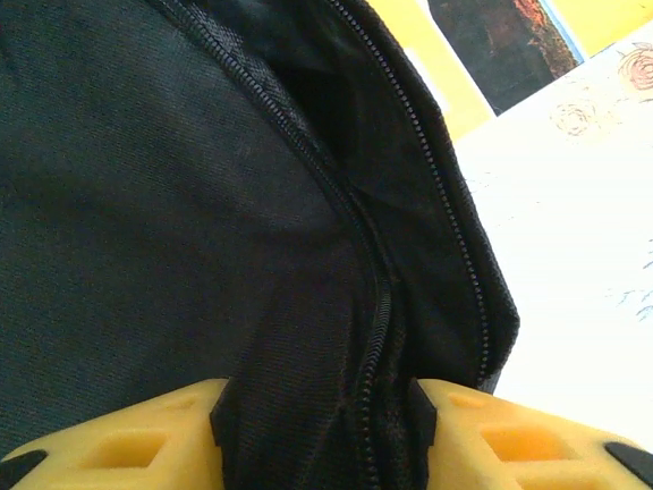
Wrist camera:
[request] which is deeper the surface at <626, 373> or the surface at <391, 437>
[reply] The surface at <626, 373> is further.
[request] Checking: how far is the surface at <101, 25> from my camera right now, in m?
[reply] Close to 0.126 meters.
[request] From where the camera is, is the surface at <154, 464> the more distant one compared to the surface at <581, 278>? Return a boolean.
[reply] false
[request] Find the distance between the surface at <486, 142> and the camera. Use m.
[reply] Roughly 0.215 meters from the viewpoint.
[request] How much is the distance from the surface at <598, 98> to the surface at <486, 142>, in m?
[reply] My estimate is 0.060 meters.
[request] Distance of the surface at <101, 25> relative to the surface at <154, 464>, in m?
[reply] 0.122 meters or so.
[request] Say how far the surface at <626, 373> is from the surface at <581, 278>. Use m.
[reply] Estimated: 0.049 meters.
